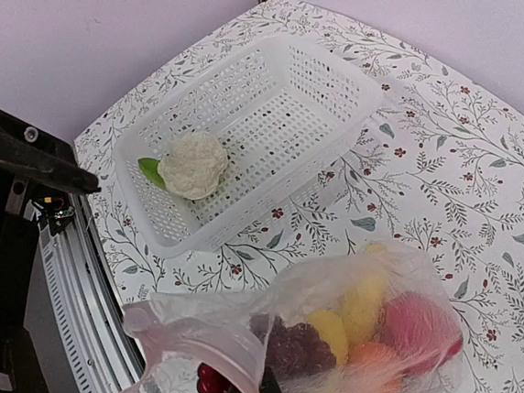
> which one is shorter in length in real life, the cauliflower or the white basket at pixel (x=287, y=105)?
The cauliflower
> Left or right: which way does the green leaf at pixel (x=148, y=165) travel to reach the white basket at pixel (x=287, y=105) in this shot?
Right
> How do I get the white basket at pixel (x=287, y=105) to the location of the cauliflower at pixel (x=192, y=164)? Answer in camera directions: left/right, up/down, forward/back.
Left 14.4 cm / down 11.8 cm / back 8.1 cm
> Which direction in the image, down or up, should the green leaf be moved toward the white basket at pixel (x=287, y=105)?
Up
